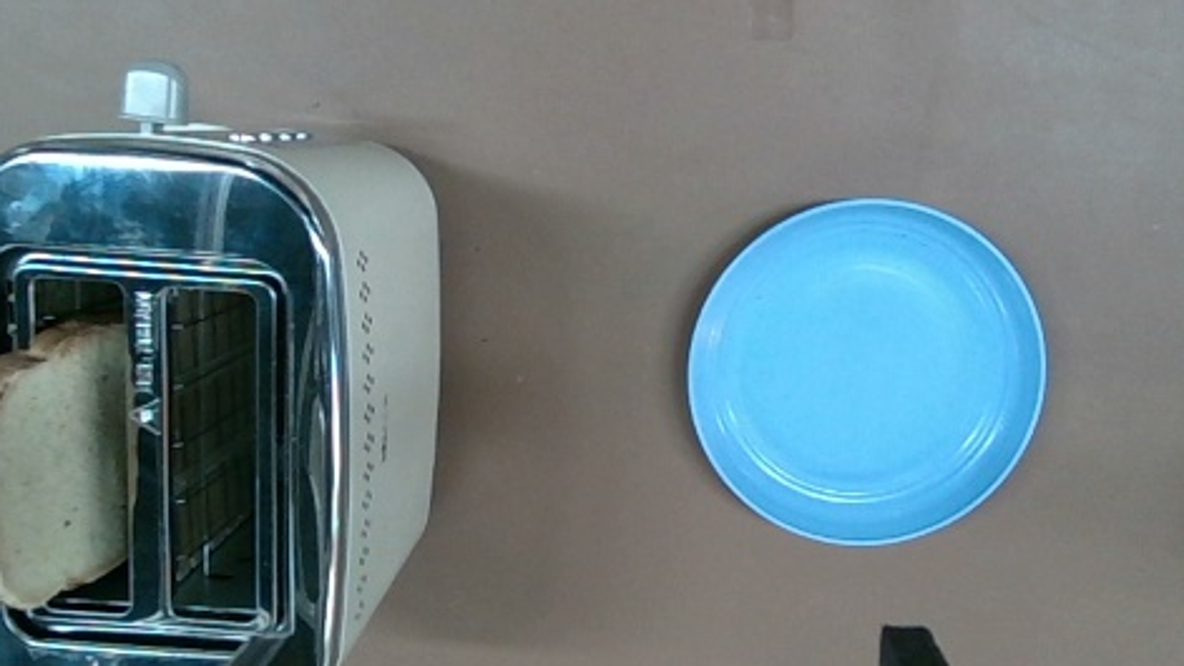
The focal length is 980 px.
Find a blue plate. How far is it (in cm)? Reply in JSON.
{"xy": [866, 350], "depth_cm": 55.4}
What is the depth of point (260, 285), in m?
0.371
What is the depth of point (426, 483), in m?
0.541
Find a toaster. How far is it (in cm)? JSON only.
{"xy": [262, 262], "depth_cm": 36.9}
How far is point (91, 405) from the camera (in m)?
0.384
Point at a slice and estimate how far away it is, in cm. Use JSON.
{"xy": [33, 486], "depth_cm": 36.1}
